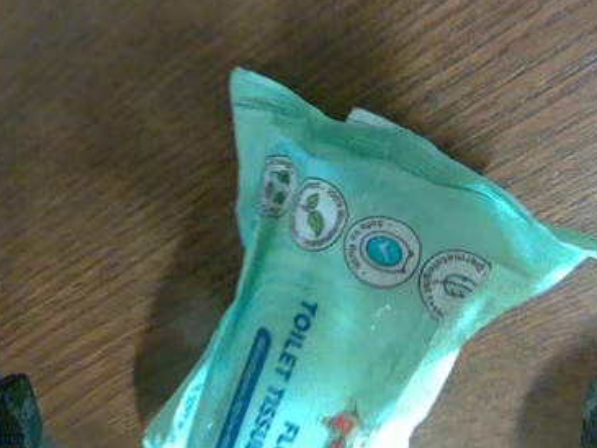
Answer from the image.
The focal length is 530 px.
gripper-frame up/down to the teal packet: 2.2 centimetres up
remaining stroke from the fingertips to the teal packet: 1.6 centimetres
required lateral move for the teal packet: right
